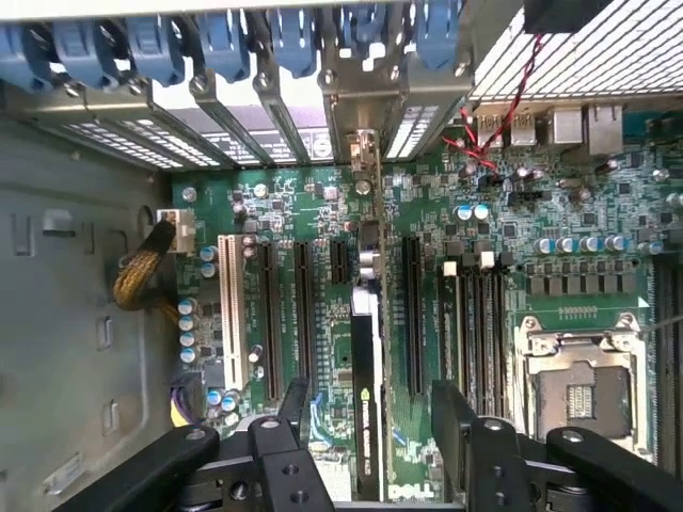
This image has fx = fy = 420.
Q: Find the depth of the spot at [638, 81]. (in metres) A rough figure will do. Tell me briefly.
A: Close to 0.18 m.
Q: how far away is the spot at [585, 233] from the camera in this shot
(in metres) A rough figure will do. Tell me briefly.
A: It's about 0.24 m away.
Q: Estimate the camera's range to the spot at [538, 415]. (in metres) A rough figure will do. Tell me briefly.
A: It's about 0.24 m away.
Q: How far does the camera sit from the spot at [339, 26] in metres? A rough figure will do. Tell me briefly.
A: 0.12 m, roughly.
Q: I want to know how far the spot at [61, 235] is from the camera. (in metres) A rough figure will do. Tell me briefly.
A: Roughly 0.16 m.
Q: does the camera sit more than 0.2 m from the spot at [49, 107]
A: no
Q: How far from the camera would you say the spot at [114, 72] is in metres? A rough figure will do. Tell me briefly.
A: Around 0.13 m.
